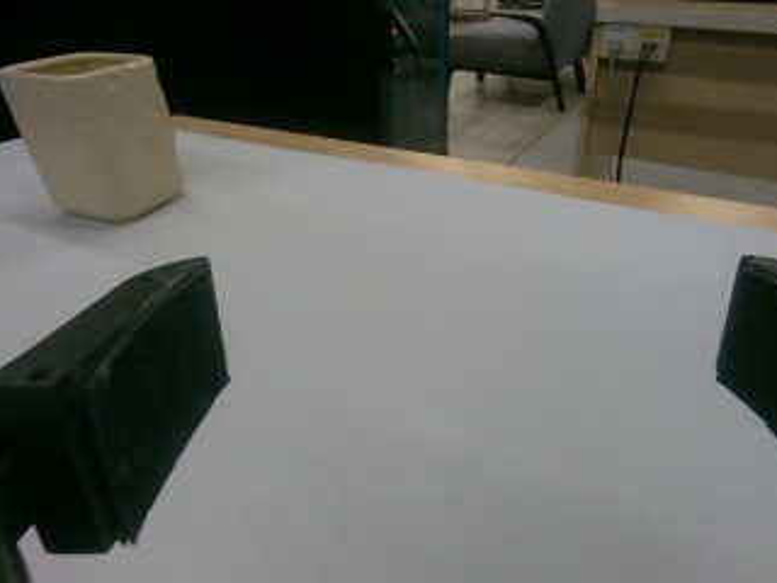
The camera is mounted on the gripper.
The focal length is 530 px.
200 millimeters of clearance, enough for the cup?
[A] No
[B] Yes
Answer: [B] Yes
